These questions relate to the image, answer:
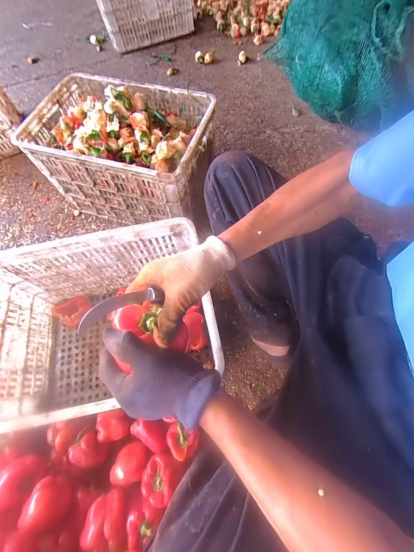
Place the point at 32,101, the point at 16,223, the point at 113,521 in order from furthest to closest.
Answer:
the point at 32,101 → the point at 16,223 → the point at 113,521

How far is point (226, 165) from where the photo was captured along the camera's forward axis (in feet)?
1.409

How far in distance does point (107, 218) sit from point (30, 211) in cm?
30.6

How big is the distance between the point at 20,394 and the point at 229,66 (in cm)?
132.2

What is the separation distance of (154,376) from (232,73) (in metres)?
1.180

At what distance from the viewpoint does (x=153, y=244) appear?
573mm

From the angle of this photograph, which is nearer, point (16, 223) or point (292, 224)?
point (292, 224)

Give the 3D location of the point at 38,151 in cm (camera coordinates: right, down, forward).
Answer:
(-46.1, -33.9, 62.5)

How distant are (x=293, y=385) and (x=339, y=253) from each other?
25.1 cm

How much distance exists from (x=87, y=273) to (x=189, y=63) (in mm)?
977

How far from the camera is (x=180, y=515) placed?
0.780 ft

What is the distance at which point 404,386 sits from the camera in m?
0.295

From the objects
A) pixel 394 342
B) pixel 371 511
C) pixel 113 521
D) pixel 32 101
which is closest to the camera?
pixel 371 511

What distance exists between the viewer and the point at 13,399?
52.3 cm

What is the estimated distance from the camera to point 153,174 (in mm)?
585

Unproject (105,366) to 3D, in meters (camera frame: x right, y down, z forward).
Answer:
(-0.122, 0.109, 0.274)

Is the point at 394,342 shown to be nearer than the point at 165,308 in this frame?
No

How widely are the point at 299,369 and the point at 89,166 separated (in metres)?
0.690

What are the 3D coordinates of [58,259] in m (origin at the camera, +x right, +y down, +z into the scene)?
(-0.353, -0.039, 0.540)

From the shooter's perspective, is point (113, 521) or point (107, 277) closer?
point (113, 521)

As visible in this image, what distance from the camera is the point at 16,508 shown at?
1.509 feet

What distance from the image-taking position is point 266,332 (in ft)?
1.811

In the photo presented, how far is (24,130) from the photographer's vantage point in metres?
0.648
